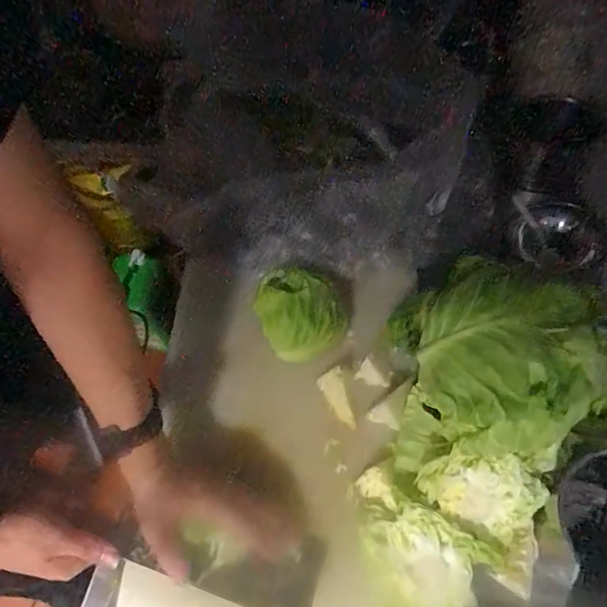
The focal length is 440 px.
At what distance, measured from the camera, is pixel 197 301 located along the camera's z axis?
661 mm

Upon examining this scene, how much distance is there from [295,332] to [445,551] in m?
0.28

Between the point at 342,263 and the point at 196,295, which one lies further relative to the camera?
the point at 196,295

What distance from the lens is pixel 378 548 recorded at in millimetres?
433

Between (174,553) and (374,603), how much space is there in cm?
19.6

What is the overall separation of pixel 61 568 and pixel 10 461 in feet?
0.37

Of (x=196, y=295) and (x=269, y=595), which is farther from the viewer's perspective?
(x=196, y=295)

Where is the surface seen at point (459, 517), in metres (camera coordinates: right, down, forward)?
(0.160, 0.219, 0.446)

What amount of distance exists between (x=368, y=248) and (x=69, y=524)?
45.6 centimetres

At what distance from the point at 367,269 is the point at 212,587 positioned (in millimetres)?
415

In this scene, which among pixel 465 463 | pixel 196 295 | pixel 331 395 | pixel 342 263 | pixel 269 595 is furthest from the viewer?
pixel 196 295

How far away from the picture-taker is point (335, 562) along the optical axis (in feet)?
1.40

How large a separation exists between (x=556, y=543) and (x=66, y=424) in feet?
1.66

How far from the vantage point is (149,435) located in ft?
1.46

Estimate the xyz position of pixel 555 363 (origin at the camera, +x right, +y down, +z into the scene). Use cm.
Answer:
(23.6, 5.6, 41.1)

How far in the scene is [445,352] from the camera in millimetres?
432

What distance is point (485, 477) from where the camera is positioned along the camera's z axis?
17.65 inches

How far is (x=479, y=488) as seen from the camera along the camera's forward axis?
448 mm

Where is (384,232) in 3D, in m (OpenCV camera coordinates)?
(0.104, -0.091, 0.567)

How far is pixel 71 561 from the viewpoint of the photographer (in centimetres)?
41.0

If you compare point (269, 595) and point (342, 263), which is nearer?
point (269, 595)

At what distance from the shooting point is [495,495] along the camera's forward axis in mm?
450

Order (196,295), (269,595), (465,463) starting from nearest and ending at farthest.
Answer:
(269,595) < (465,463) < (196,295)
